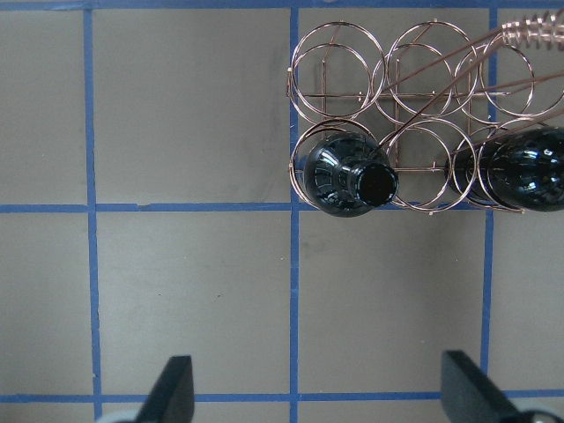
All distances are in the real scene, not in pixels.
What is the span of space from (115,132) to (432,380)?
492 mm

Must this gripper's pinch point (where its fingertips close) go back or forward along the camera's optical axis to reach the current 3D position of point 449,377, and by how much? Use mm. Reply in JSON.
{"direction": "back", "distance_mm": 22}

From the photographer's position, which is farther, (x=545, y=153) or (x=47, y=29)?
(x=47, y=29)

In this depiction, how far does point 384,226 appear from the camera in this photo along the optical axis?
19.49 inches

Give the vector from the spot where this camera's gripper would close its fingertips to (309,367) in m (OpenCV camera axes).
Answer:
(0.018, 0.138, 0.346)

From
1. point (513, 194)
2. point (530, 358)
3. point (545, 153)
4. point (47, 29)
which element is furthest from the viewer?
point (530, 358)

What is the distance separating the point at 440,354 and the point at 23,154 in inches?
22.18

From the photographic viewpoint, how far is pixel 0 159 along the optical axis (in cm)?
48.6

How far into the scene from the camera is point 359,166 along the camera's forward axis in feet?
0.816

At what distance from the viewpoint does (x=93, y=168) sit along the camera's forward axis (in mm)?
487

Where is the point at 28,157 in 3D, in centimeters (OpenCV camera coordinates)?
(-30.9, -6.2, 48.6)

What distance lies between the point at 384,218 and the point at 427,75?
6.99 inches

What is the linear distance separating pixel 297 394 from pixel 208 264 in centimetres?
19.7

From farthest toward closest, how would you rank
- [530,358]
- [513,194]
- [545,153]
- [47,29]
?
[530,358] > [47,29] > [513,194] > [545,153]

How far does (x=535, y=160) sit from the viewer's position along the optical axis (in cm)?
32.8

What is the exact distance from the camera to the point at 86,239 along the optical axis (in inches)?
19.41

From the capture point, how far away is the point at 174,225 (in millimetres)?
493

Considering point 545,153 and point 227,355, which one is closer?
point 545,153

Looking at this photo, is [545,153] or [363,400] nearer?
[545,153]

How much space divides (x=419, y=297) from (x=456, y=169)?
164 millimetres

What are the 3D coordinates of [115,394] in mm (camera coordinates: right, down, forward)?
(-214, 232, 506)

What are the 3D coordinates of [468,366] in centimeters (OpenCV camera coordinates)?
(5.8, 5.1, 13.1)

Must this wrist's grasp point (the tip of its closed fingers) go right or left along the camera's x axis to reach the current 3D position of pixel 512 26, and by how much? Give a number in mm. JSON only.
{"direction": "right", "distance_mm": 88}

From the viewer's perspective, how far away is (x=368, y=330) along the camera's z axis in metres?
0.503

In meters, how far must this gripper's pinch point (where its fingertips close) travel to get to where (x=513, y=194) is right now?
0.272

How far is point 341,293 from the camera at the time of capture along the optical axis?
1.640ft

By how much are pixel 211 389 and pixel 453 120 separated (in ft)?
1.454
